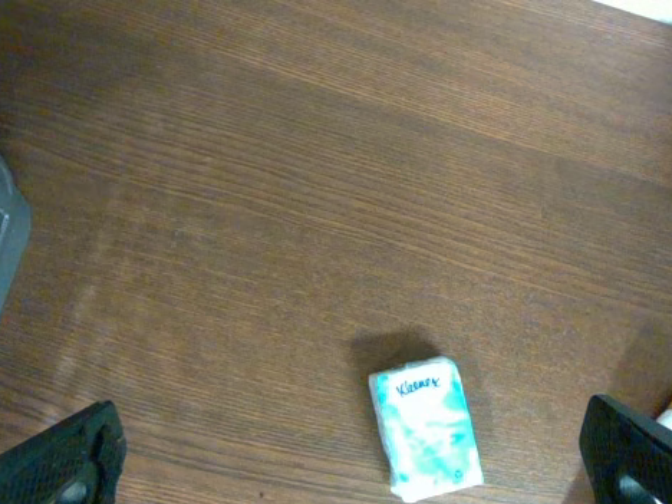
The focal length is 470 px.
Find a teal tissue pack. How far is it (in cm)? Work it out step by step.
Pixel: (417, 389)
Endpoints: (383, 438), (470, 419)
Size in pixels = √((470 - 383)² + (438 - 419)²) = 89 px
Real size ≈ 5.3 cm
Depth = focal length · real size / size in pixels = 470 · 5.3 / 89 = 28.0 cm
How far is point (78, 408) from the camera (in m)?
0.28
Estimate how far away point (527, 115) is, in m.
0.36
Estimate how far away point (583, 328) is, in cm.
33.0
